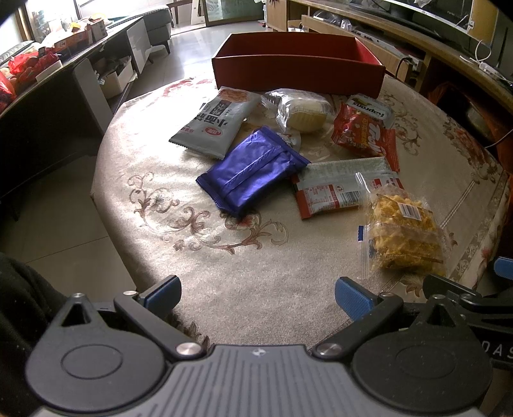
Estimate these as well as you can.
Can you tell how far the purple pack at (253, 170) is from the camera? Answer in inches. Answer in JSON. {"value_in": 9.4}
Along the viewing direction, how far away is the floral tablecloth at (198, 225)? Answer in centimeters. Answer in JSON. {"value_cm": 23.1}
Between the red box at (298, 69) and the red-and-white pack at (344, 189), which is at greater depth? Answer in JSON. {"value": "red box"}
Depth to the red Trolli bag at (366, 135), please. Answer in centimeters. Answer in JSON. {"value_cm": 27.0}
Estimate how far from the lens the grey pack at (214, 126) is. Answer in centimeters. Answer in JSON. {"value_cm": 26.5}
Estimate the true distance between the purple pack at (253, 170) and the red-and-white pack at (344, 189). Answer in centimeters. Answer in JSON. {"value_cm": 9.5}
